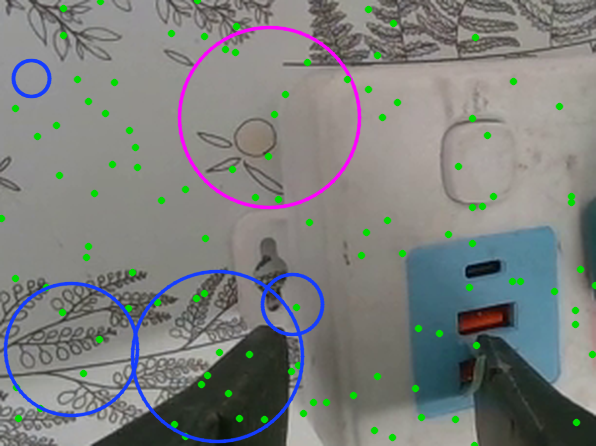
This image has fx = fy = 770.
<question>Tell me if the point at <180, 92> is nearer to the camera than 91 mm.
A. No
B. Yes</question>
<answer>A</answer>
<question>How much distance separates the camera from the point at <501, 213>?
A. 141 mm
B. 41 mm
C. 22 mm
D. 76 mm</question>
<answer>A</answer>
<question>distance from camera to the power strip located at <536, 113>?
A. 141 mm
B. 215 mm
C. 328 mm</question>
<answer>A</answer>
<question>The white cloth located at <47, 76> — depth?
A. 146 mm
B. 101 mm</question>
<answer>A</answer>
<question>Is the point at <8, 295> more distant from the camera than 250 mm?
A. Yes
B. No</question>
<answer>B</answer>
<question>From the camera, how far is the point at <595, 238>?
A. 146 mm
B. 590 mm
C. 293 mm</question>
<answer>A</answer>
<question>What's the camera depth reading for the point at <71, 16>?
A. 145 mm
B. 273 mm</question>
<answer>A</answer>
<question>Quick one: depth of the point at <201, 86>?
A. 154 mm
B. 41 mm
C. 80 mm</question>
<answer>A</answer>
